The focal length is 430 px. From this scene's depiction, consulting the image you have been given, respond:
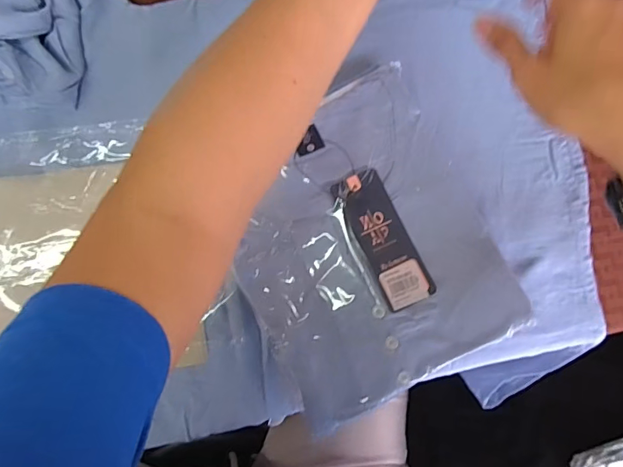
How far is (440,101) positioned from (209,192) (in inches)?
11.24

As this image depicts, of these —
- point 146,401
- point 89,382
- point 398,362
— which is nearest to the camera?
point 89,382

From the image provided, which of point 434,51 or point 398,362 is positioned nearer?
point 398,362

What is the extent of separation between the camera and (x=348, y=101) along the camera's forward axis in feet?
1.279

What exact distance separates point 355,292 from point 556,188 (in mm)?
226

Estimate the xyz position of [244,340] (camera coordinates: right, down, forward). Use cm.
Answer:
(-6.4, 10.3, 41.3)

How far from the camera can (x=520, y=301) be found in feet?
1.198

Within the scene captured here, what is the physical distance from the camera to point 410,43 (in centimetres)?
42.3

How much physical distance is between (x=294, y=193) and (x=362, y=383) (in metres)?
0.171

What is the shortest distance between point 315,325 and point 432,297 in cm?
10.1

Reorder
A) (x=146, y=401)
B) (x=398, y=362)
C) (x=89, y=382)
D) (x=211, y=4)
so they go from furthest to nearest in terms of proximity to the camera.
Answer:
1. (x=211, y=4)
2. (x=398, y=362)
3. (x=146, y=401)
4. (x=89, y=382)

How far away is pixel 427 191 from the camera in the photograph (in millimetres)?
381

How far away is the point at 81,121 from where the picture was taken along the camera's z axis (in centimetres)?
42.0

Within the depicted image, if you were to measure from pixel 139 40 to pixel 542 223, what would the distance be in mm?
424

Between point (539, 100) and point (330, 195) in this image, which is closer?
point (539, 100)

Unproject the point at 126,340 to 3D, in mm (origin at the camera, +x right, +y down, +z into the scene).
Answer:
(-80, 47, 187)

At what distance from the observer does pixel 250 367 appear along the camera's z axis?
417 millimetres

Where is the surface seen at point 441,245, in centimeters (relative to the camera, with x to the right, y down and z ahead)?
(11.2, 1.0, 37.0)

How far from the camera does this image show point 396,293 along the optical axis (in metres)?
0.360

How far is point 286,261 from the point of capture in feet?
1.235

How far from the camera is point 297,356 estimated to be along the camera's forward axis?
0.368 meters

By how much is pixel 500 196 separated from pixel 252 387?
304 millimetres

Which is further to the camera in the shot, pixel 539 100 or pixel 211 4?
pixel 211 4
